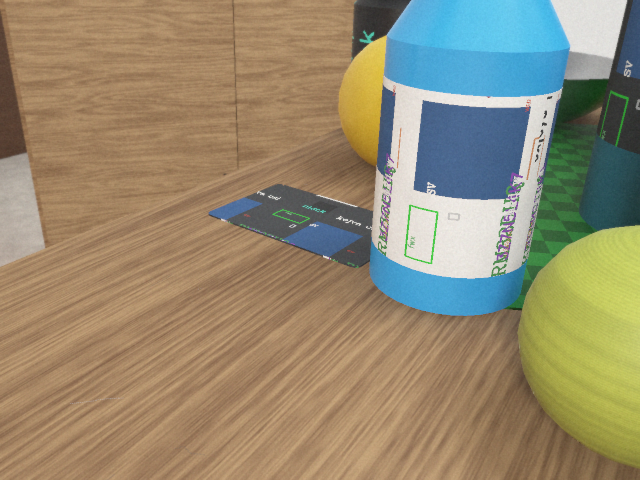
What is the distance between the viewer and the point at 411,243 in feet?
0.67

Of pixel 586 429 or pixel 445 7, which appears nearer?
pixel 586 429

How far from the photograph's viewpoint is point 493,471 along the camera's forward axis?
147 mm

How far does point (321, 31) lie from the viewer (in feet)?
4.15

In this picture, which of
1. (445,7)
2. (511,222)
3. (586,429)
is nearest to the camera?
(586,429)

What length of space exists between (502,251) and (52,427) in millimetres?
145

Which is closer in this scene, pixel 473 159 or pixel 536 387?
pixel 536 387

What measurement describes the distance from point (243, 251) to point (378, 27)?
0.639 feet

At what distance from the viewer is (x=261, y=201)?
299 mm

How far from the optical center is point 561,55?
0.590ft

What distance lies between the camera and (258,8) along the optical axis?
1200 mm

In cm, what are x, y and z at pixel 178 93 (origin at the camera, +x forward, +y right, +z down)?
(121.3, -28.7, -29.7)

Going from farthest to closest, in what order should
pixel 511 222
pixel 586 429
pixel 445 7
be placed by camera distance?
pixel 511 222
pixel 445 7
pixel 586 429

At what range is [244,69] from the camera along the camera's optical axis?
48.83 inches

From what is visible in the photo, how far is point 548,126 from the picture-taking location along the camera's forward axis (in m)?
0.19

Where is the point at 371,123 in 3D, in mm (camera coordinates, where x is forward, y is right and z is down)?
(305, 26, -59)

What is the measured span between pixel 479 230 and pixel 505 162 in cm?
2.4

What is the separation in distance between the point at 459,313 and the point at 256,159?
3.799 ft

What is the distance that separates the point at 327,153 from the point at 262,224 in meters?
0.12

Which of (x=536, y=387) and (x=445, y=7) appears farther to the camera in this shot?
(x=445, y=7)

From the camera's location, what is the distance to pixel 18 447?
0.491 ft

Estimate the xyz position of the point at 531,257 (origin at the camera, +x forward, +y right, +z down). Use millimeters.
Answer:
(252, 89, 7)

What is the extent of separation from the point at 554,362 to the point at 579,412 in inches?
0.47
